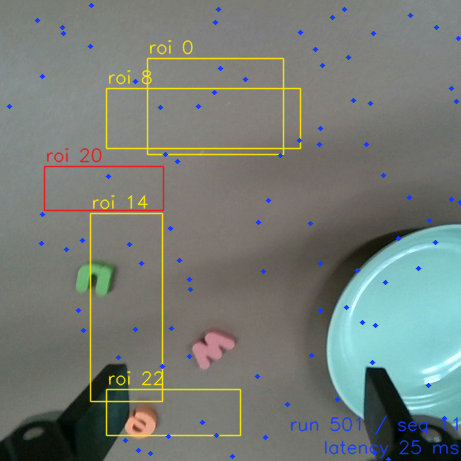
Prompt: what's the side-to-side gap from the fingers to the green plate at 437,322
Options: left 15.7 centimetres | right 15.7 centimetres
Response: right 15.7 centimetres

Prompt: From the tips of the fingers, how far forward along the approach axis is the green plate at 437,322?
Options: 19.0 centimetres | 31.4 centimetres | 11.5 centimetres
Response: 19.0 centimetres

